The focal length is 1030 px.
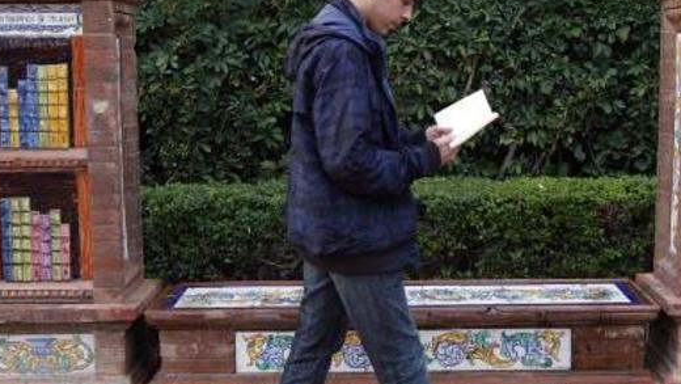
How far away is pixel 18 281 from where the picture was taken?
444 centimetres

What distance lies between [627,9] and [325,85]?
3423mm

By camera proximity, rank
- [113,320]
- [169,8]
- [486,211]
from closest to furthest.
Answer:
[113,320], [486,211], [169,8]

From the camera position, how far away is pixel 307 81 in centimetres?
327

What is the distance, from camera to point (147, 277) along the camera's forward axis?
5.30m

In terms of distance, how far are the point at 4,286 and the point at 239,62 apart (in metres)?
2.10

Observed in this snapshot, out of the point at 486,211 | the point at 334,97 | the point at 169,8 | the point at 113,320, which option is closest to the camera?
the point at 334,97

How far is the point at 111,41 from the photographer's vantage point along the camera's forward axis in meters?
4.23

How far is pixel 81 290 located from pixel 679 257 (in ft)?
8.31

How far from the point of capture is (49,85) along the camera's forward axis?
427 centimetres

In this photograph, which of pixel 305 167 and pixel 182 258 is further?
pixel 182 258

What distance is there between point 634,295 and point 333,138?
203cm

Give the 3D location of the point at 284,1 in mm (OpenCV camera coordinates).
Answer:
(-329, -1126, 6101)

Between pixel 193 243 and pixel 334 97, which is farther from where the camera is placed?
pixel 193 243

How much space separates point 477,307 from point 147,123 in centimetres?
257

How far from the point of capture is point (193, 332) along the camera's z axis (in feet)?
14.4

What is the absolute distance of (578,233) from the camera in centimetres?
518

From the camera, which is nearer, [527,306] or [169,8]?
[527,306]

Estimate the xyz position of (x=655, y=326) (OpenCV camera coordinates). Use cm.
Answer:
(145, 62, 470)

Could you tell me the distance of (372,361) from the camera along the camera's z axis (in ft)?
11.3

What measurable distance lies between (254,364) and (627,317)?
1.59 m

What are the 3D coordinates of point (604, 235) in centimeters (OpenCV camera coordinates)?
(135, 22, 522)

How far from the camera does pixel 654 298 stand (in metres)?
4.50
